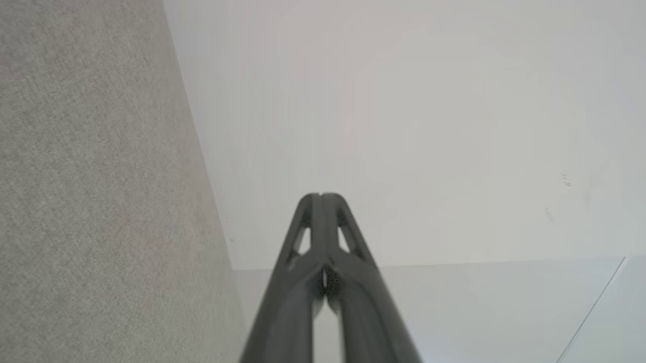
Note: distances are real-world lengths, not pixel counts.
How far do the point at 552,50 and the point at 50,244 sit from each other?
1.616ft

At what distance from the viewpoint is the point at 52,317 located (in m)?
0.19

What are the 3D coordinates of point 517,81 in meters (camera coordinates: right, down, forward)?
(0.230, -0.120, 0.429)

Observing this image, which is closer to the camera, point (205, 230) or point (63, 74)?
point (63, 74)

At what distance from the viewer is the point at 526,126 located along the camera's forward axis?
1.529 ft

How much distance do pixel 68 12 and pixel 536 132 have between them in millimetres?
505

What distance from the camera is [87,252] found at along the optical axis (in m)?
0.21

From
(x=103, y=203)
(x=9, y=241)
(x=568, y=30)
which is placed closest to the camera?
(x=9, y=241)

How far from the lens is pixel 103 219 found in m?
0.23

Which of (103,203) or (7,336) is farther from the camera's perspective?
(103,203)

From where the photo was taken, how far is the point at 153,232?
0.29 m

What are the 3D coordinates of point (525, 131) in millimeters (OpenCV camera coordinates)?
(261, -65, 472)

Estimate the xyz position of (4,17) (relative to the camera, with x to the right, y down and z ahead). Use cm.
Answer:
(-14.5, -7.4, 15.4)

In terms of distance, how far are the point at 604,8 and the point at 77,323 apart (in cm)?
54.4

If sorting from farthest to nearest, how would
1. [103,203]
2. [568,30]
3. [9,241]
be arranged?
[568,30]
[103,203]
[9,241]

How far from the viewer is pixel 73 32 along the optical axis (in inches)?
7.89

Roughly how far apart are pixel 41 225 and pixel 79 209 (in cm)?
2.6

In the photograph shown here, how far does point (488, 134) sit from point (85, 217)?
1.474 ft

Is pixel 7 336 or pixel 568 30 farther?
pixel 568 30

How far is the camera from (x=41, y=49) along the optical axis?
17.7cm

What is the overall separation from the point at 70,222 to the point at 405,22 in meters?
0.38

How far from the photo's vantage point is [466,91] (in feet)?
1.47

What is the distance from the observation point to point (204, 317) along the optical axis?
402 millimetres
